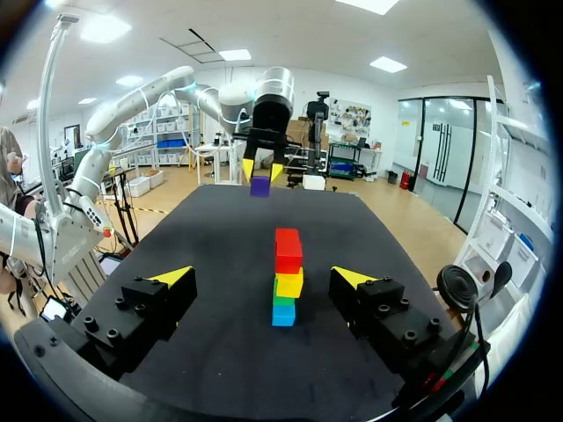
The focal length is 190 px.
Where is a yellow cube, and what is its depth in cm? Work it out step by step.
Pixel: (290, 283)
Edges: (277, 282), (303, 282)
Size in the image = 303 - 277 = 26 px
Physical size ≈ 3.1 cm
Distance from the camera = focal length · physical size / size in the image = 190 · 3.1 / 26 = 22.7 cm
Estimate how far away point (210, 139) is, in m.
4.197
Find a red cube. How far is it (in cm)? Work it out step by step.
Pixel: (288, 243)
Edges: (275, 251), (302, 251)
Size in the image = 302 - 275 = 27 px
Physical size ≈ 3.2 cm
Distance from the camera = focal length · physical size / size in the image = 190 · 3.2 / 27 = 22.5 cm
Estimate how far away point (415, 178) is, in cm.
338.6
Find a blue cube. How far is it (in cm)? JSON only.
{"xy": [284, 312], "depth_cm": 22.3}
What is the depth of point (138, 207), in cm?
215.8
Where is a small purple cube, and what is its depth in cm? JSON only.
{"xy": [259, 182], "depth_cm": 29.6}
